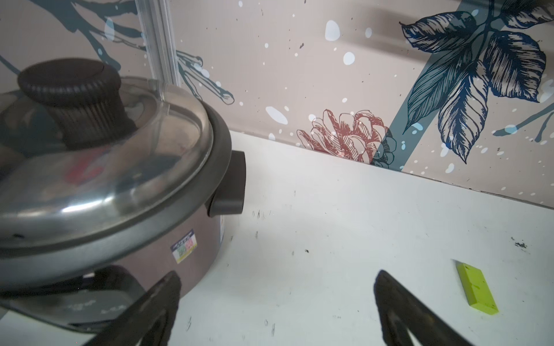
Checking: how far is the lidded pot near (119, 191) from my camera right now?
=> Approximately 11.2 cm.
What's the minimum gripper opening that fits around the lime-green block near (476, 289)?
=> Looks like 4.0 cm.
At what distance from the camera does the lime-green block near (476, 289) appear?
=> I'd estimate 29.8 cm.
